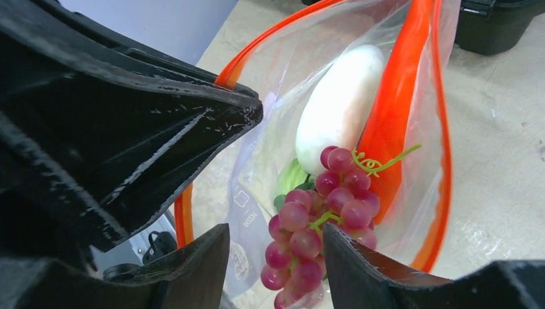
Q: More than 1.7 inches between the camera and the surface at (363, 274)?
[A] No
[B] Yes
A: B
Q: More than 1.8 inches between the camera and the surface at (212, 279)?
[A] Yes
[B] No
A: A
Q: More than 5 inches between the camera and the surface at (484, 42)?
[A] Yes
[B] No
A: A
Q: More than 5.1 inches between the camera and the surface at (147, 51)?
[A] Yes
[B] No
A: B
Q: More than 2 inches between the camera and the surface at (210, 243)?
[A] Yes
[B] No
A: A
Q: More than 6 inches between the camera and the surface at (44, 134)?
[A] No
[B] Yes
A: A
